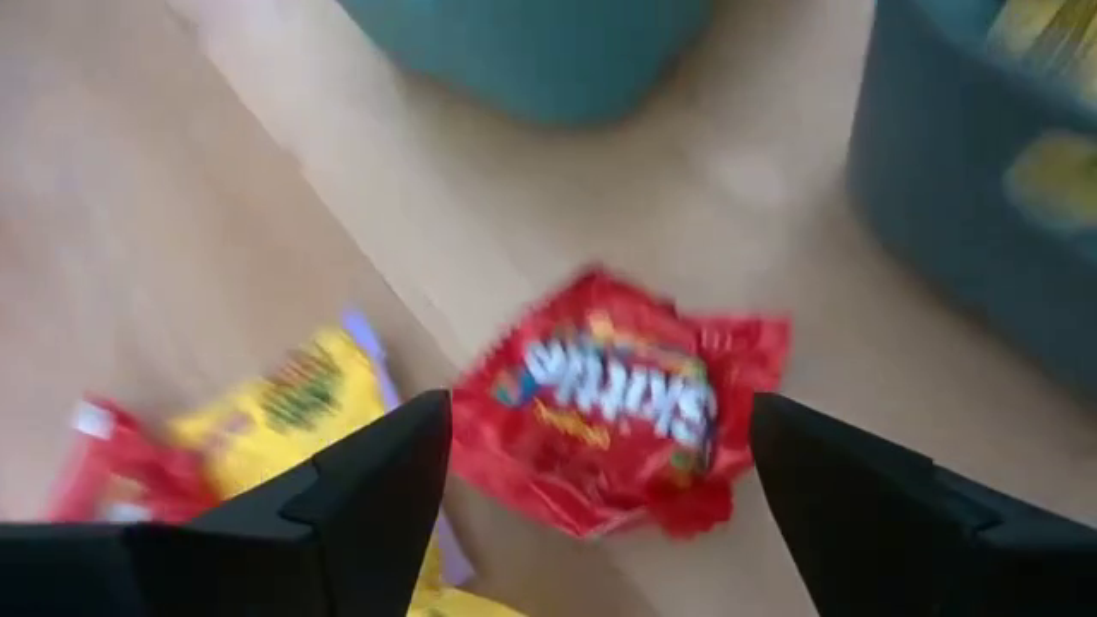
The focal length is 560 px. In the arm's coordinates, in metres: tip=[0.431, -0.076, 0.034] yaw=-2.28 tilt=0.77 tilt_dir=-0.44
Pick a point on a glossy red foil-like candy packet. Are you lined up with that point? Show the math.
Glossy red foil-like candy packet: pixel (604, 400)
Going straight down, the gripper lands at: (618, 424)
Offset right in the picture ≈ -0.003 m
Offset up in the picture ≈ 0.007 m
Picture right, in the arm's axes = (cos(yaw), sin(yaw)) = (cos(-2.28), sin(-2.28)) = (-0.651, -0.759)
Picture up, in the arm's axes = (-sin(yaw), cos(yaw)) = (0.759, -0.651)
Move = offset right · picture right + offset up · picture up = -0.003 · (-0.651, -0.759) + 0.007 · (0.759, -0.651) = (0.007, -0.002) m
Goal = tip + move = (0.431, -0.076) + (0.007, -0.002) = (0.438, -0.078) m
Distance to move = √(0.007² + (-0.002)²) = 0.007 m
Lined up (within 0.02 m)? 0.007 < 0.02, so yes
